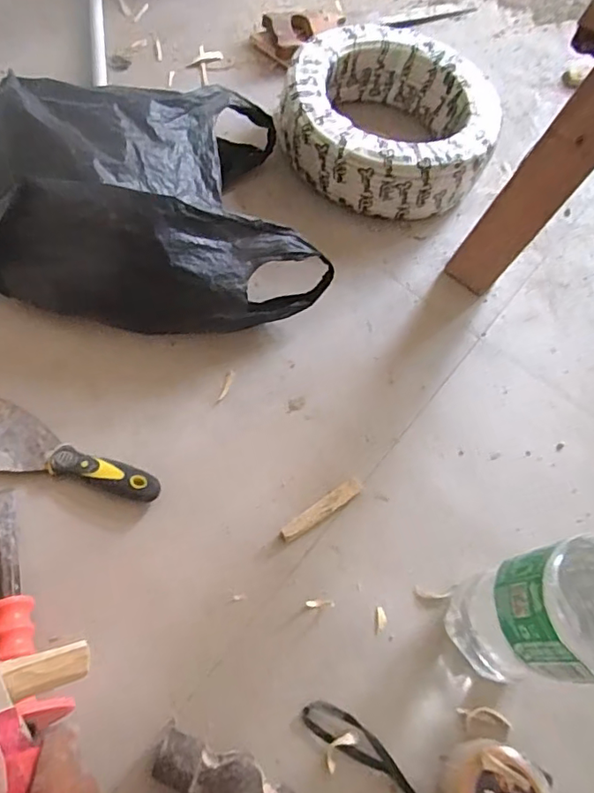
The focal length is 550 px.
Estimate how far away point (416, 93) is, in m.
0.699
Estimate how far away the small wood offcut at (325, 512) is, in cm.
52.2
